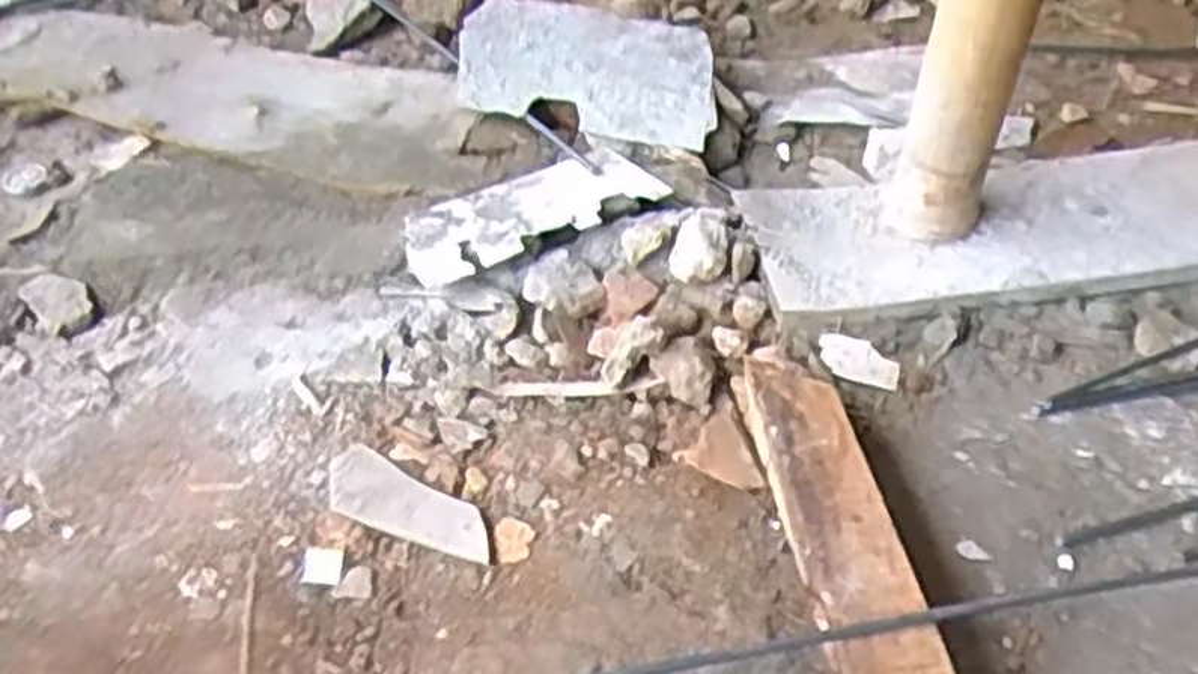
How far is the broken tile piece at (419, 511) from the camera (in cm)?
70.8
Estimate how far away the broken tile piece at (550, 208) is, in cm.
87.3
